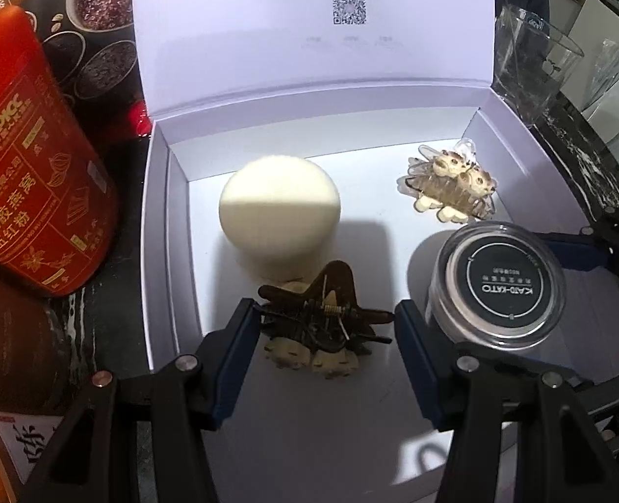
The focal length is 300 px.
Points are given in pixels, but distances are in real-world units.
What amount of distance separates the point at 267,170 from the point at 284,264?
4.2cm

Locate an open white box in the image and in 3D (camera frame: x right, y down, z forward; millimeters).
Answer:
(509,140), at (138, -74, 163)

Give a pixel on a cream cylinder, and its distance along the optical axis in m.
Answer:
(280, 214), 0.121 m

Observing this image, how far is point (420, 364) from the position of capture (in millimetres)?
84

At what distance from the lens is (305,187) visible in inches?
4.96

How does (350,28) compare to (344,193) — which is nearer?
(350,28)

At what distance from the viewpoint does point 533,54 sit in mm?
152

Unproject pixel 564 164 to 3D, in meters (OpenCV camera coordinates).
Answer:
(0.264, -0.083, 0.218)

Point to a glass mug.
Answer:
[529,57]

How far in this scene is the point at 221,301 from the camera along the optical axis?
0.500 ft

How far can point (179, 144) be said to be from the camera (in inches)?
5.96

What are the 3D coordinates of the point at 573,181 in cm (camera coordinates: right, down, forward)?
(26.5, -6.3, 20.9)

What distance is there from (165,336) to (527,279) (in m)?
0.15

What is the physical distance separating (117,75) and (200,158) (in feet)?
0.30

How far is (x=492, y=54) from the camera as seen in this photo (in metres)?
0.15

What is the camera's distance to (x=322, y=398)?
135 mm

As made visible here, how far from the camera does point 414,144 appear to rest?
203 millimetres

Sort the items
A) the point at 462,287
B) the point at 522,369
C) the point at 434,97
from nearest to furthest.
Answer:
the point at 522,369
the point at 462,287
the point at 434,97

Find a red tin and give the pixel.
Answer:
[19, 155]

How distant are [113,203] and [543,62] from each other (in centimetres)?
33.7

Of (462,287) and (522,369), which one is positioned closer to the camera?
(522,369)

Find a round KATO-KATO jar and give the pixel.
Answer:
(497, 287)
